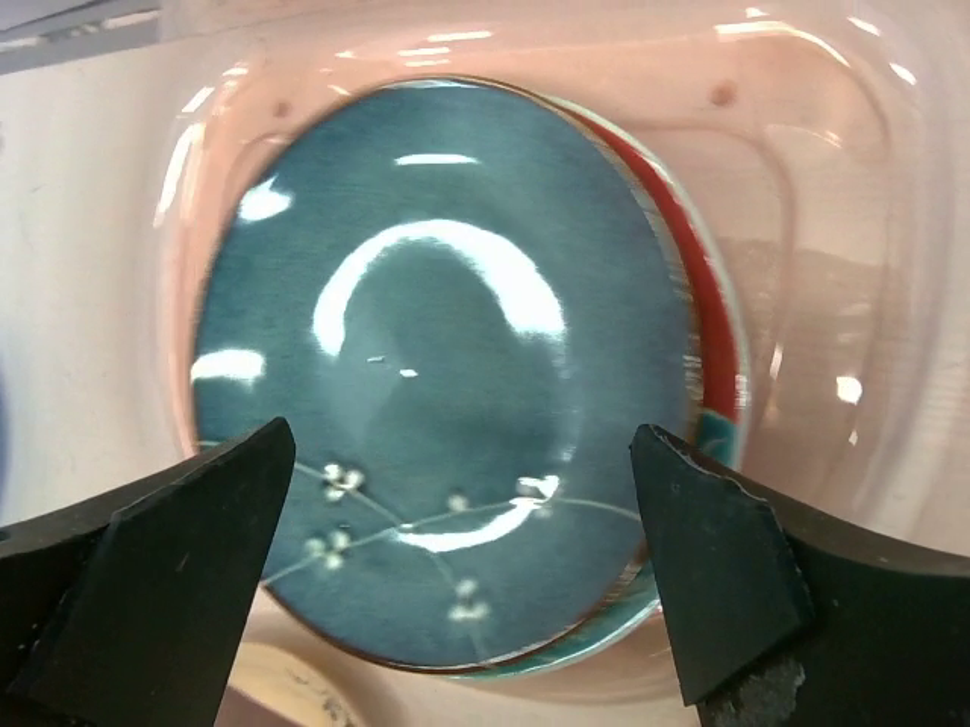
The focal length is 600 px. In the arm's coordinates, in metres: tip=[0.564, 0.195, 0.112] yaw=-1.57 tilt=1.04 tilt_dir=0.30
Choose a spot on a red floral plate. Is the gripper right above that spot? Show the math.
Red floral plate: at (700, 303)
Spot straight below the gripper: (548, 434)
Offset right in the picture ≈ 0.052 m
Offset up in the picture ≈ 0.039 m
Picture right, in the arm's axes = (cos(yaw), sin(yaw)) = (cos(-1.57), sin(-1.57)) = (0.001, -1.000)
Picture up, in the arm's axes = (-sin(yaw), cos(yaw)) = (1.000, 0.001)
Move = offset right × picture right + offset up × picture up = 0.052 × (0.001, -1.000) + 0.039 × (1.000, 0.001) = (0.039, -0.052) m
Target = tip + move = (0.564, 0.195) + (0.039, -0.052) = (0.603, 0.143) m
Length of the move = √(0.039² + (-0.052)²) = 0.065 m
Lined up (within 0.02 m)? 0.065 ≥ 0.02, so no
